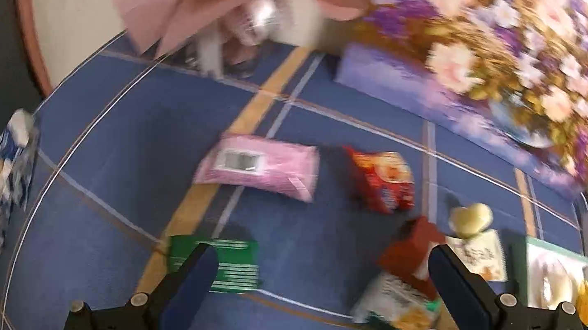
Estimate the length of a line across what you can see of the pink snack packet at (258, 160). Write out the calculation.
Actual size ≈ 4.6 cm
Endpoints: (254, 187), (262, 137)
Size in the image = √((262 − 254)² + (187 − 137)²) = 51 px
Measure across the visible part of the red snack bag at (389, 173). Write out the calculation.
Actual size ≈ 5.2 cm
Endpoints: (356, 184), (409, 167)
Size in the image = √((409 − 356)² + (184 − 167)²) = 56 px
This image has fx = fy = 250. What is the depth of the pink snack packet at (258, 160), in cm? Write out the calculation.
Depth = focal length × actual size ÷ size in the image = 250 × 4.6 ÷ 51 = 22.5 cm
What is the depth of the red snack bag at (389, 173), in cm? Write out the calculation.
Depth = focal length × actual size ÷ size in the image = 250 × 5.2 ÷ 56 = 23.2 cm
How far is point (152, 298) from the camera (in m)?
0.062
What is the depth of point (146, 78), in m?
0.295
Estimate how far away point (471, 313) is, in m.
0.066
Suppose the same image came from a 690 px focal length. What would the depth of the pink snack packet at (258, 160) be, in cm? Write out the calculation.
Depth = focal length × actual size ÷ size in the image = 690 × 4.6 ÷ 51 = 62.2 cm
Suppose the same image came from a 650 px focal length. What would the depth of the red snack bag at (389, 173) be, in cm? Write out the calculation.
Depth = focal length × actual size ÷ size in the image = 650 × 5.2 ÷ 56 = 60.4 cm
